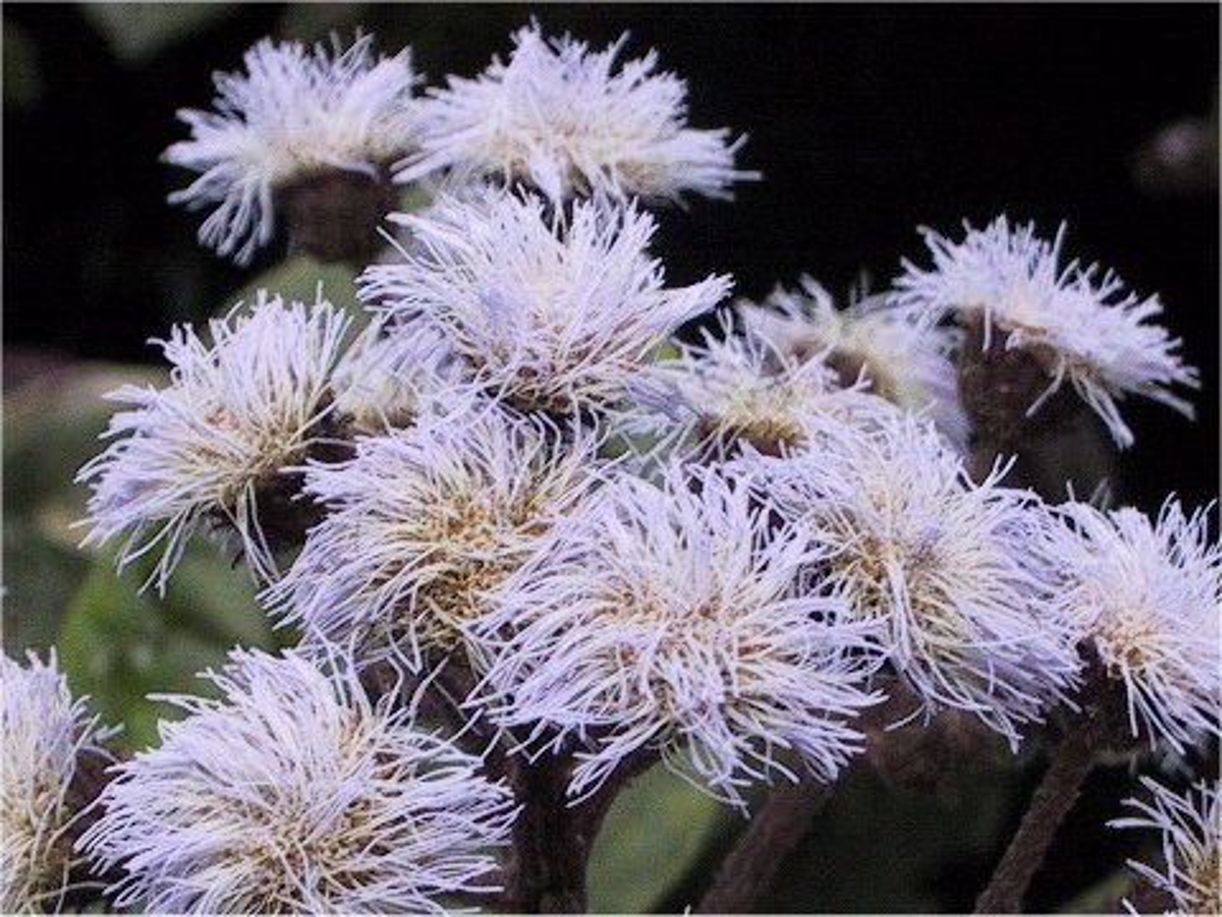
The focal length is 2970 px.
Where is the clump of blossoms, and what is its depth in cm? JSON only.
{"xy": [678, 638], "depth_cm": 9.5}
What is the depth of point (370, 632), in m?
0.099
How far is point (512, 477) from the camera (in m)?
0.099
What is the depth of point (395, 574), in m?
0.098
